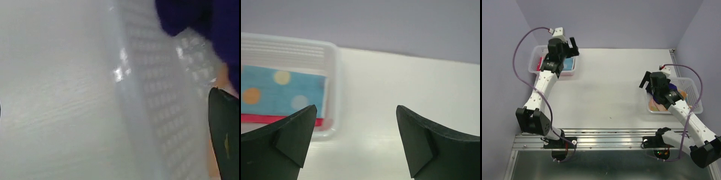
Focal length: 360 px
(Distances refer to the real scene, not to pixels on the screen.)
Prompt: How far is point x=156, y=136 from point x=68, y=166? Roughly is fine.
Response: around 14 cm

Prompt: How far is point x=37, y=141 from point x=82, y=91? Roughly is fine.
Response: around 7 cm

Prompt: How far is point x=232, y=17 from point x=159, y=143? Roughly is fine.
Response: around 10 cm

Prompt: Seen from the camera, which is farther off, point x=232, y=17 or point x=37, y=141?
Response: point x=37, y=141

